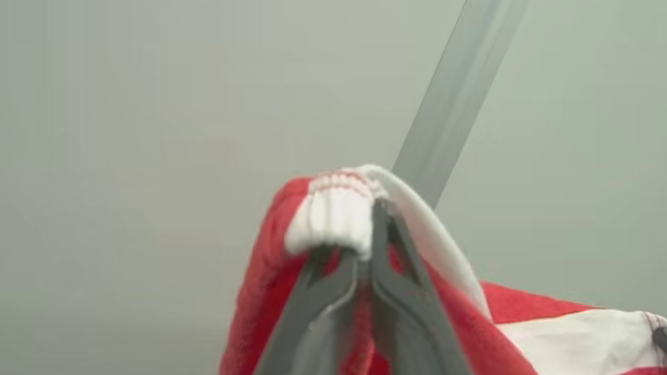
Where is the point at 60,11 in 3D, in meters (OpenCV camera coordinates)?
(-0.187, -0.121, 0.328)

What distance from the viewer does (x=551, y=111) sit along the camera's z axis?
20.84 inches

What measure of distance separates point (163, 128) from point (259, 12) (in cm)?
12.1

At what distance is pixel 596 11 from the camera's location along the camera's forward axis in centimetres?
51.0

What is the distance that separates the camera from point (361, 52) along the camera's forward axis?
1.420 ft

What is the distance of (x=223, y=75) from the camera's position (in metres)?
0.389

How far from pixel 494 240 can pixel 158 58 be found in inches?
15.90

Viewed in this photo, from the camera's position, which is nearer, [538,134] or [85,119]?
[85,119]

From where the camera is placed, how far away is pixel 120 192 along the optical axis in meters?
0.381

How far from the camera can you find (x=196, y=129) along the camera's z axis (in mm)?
393

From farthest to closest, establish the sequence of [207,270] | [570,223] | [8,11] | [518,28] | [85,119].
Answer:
[570,223]
[518,28]
[207,270]
[85,119]
[8,11]

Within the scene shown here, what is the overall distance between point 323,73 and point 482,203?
23.8cm

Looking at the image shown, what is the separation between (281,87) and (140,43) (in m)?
0.115

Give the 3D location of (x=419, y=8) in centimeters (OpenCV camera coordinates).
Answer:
(8.0, -16.7, 44.1)

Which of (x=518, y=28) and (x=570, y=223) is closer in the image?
(x=518, y=28)

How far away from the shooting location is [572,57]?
518mm

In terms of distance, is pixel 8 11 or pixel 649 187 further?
pixel 649 187

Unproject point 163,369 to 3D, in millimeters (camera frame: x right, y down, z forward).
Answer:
(-158, 170, 444)

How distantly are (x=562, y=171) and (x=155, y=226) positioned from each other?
17.91 inches

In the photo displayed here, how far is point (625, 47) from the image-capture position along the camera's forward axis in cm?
54.0

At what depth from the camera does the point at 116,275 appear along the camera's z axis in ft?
1.306

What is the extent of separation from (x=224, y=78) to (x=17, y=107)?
0.483 ft

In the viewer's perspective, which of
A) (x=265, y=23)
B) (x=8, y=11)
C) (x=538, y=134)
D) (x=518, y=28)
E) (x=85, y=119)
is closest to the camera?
(x=8, y=11)
